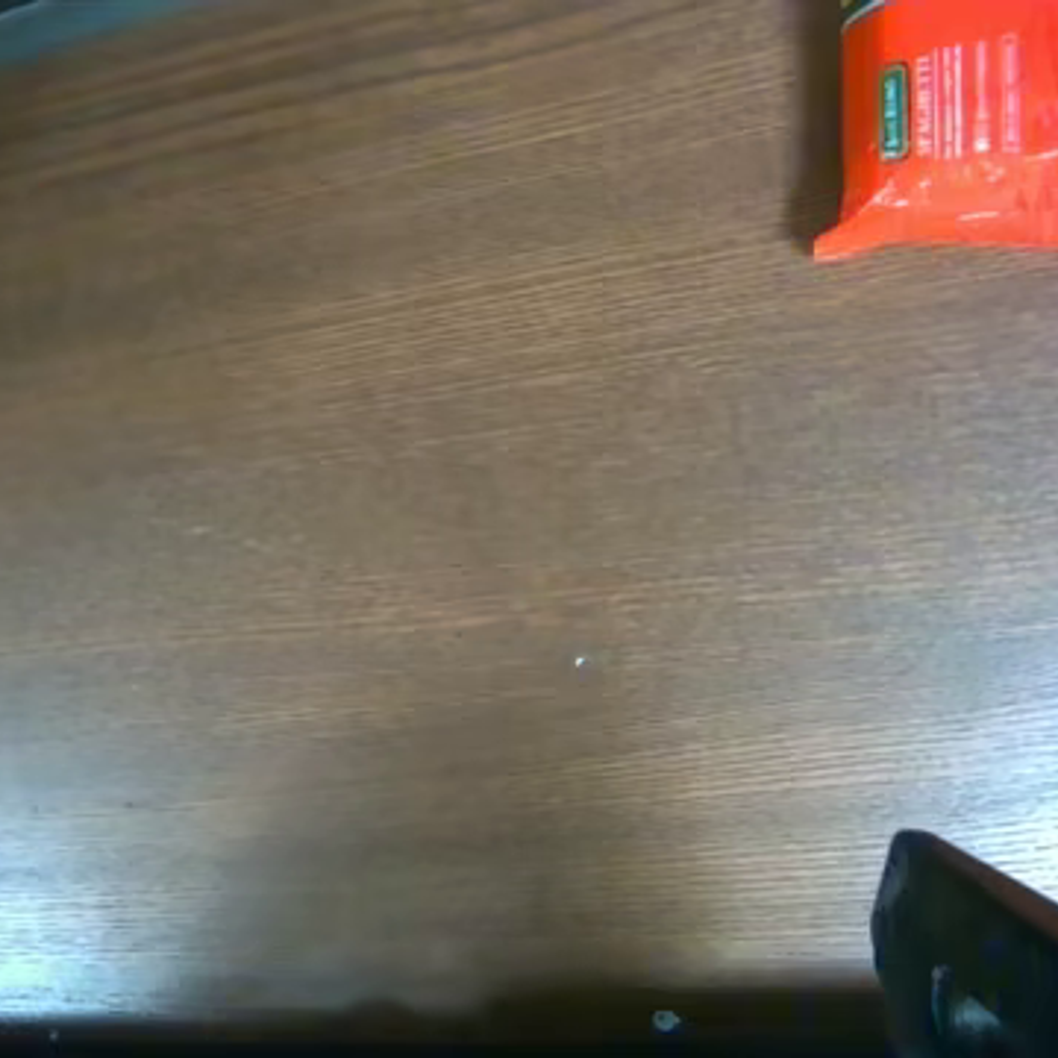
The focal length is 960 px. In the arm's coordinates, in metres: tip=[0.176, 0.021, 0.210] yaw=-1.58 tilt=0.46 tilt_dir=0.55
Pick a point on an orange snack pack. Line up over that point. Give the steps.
Orange snack pack: pixel (1024, 107)
Going straight down, the gripper lands at: (583, 607)
Offset right in the image ≈ 0.111 m
Offset up in the image ≈ 0.136 m
Image right, in the arm's axes = (cos(yaw), sin(yaw)) = (cos(-1.58), sin(-1.58)) = (-0.009, -1.000)
Image up, in the arm's axes = (-sin(yaw), cos(yaw)) = (1.000, -0.009)
Move = offset right * image right + offset up * image up = 0.111 * (-0.009, -1.000) + 0.136 * (1.000, -0.009) = (0.135, -0.112) m
New position = tip + move = (0.176, 0.021) + (0.135, -0.112) = (0.311, -0.091) m
Length of the move = sqrt(0.135^2 + (-0.112)^2) = 0.175 m
Lined up to begin with (within 0.02 m)? 0.175 >= 0.02, so no
